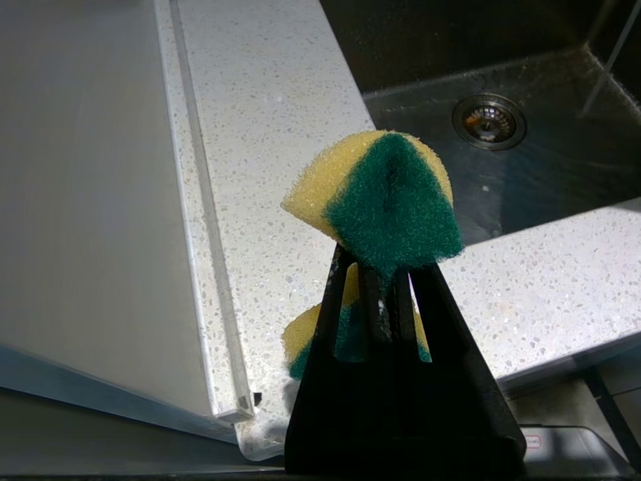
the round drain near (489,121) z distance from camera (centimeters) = 69
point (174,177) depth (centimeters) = 36
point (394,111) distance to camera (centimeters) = 70
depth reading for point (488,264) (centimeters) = 32
